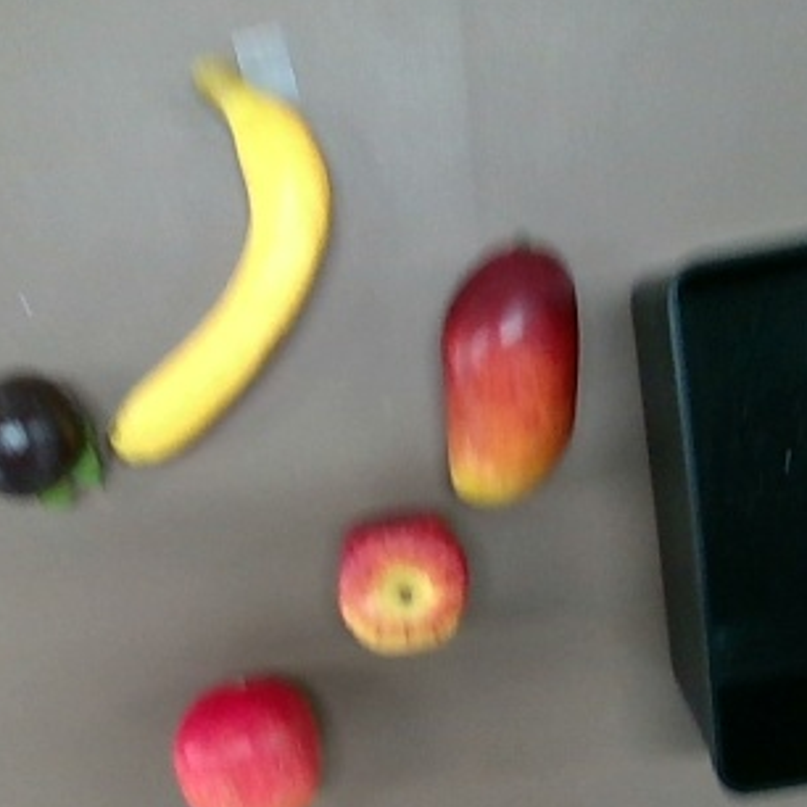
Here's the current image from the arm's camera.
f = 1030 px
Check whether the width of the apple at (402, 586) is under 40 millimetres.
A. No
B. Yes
A
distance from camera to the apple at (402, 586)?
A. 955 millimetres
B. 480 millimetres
B
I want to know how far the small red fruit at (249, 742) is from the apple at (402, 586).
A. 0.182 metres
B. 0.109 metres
B
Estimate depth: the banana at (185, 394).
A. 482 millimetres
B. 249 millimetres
A
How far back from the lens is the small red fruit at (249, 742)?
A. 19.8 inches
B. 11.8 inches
A
